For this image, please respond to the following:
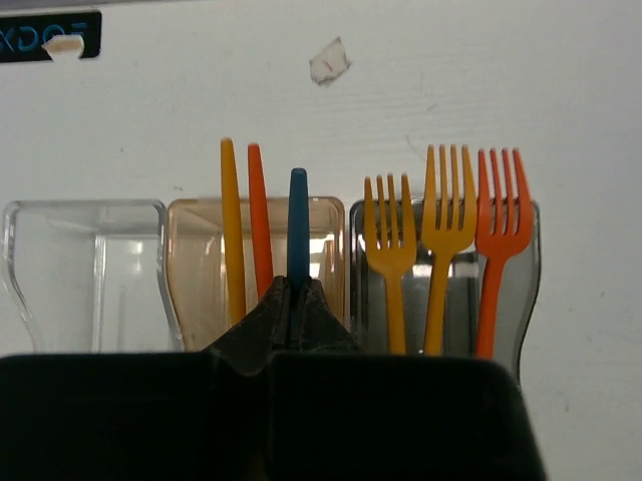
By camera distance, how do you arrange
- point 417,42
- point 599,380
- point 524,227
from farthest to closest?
point 417,42 > point 599,380 > point 524,227

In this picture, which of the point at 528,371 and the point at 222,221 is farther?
the point at 528,371

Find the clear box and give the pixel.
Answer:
[80,263]

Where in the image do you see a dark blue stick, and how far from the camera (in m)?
[298,225], 0.137 m

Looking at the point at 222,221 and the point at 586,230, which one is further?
the point at 586,230

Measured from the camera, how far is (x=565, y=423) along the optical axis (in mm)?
216

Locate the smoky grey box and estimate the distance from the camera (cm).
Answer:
(529, 276), 19.0 cm

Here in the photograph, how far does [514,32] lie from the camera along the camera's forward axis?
239mm

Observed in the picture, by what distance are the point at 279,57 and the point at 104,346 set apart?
21.2cm

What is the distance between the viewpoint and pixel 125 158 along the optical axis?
0.828ft

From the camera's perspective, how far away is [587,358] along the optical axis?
0.218 metres

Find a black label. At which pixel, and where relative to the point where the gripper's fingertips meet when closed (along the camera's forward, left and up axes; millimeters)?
[50, 35], offset (116, 174, 159)

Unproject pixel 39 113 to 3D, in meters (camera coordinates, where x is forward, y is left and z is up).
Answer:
(0.261, 0.183, 0.087)

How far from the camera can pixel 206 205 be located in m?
0.179

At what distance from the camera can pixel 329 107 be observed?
0.245m

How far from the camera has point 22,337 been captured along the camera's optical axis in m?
0.248

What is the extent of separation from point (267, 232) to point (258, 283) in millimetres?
22

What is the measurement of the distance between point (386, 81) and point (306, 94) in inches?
1.98

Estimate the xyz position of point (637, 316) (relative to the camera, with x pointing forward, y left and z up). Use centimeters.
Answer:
(21.8, -18.2, -4.0)

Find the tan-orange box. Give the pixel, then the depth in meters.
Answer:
[201, 263], 0.182 meters

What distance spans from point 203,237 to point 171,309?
3.7cm

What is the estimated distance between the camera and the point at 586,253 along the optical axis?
224 millimetres
